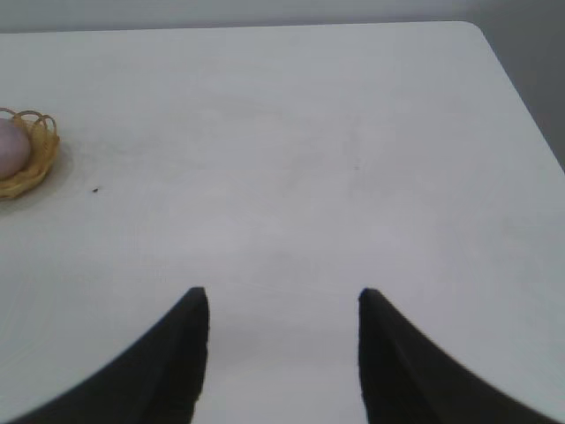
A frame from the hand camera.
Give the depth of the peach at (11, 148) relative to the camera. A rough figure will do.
295 mm
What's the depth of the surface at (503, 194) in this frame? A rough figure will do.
298 mm
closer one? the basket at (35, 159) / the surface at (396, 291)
the surface at (396, 291)
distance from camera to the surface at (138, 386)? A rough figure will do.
75 mm
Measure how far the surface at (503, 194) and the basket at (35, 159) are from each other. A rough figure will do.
315 mm
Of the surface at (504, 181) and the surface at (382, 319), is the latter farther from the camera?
nope
